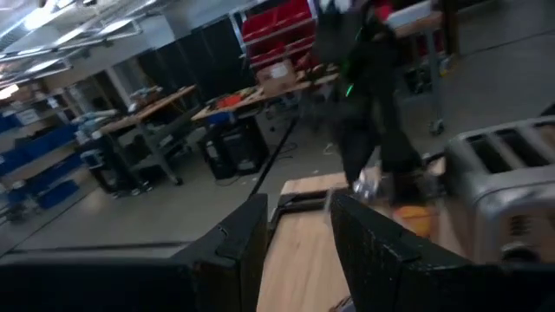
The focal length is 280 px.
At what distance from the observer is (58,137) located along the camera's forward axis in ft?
16.24

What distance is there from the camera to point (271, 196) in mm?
2695

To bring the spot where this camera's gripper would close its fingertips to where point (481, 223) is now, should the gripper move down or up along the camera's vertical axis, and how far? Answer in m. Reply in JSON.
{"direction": "down", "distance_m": 0.082}

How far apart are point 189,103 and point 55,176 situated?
9.267 feet

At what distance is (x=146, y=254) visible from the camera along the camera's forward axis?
255.9 centimetres

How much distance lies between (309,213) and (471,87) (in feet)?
10.62

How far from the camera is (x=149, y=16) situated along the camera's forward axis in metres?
4.97

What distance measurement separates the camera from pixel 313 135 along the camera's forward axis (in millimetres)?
3616

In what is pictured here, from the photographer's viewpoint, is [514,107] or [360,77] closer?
[360,77]

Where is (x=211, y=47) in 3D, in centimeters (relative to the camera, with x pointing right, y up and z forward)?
(-115.3, 188.5, 473.2)

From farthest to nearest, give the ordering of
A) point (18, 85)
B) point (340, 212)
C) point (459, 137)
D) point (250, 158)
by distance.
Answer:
point (18, 85) > point (250, 158) > point (459, 137) > point (340, 212)

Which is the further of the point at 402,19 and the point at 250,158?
the point at 250,158

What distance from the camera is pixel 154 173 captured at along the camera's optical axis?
4.15 m

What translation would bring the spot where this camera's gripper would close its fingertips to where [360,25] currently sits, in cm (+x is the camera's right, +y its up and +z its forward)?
(10.7, 21.1, 29.3)

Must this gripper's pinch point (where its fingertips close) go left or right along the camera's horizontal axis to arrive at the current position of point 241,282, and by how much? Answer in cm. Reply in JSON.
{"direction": "left", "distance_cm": 1.8}

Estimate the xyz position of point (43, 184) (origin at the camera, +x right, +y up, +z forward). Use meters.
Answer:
(-4.001, -0.435, 4.717)

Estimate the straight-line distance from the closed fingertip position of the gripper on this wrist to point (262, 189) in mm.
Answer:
2789

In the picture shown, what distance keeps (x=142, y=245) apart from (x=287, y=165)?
5.491 feet

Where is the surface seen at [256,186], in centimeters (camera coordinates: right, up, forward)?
(-24.4, -29.8, 297.8)

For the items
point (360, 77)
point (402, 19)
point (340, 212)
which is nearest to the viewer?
point (340, 212)

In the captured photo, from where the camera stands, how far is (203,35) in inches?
184.25

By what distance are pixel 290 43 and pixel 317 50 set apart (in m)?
4.37

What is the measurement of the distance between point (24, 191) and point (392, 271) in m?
6.06

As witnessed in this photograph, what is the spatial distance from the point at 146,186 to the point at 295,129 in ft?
7.26

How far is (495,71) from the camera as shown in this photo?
3.27 meters

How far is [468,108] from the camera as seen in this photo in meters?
2.76

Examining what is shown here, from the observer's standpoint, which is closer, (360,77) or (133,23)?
(360,77)
